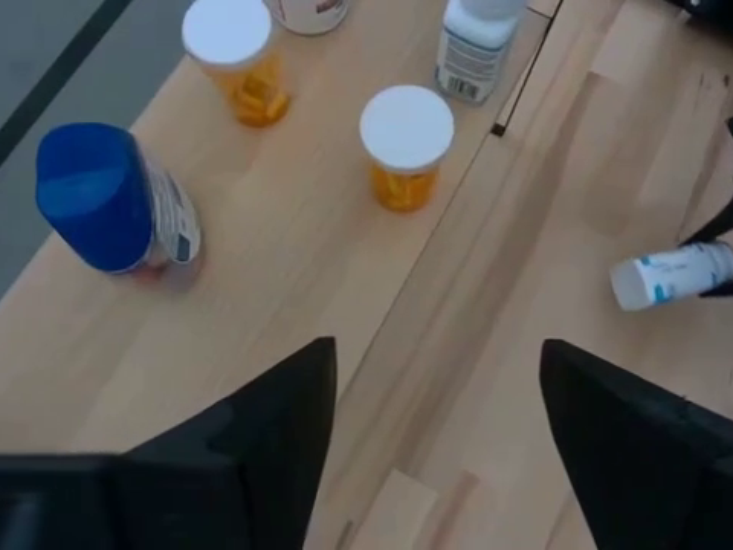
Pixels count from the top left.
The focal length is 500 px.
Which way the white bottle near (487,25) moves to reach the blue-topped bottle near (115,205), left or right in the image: left.
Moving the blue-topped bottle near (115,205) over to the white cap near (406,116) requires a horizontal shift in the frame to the right.
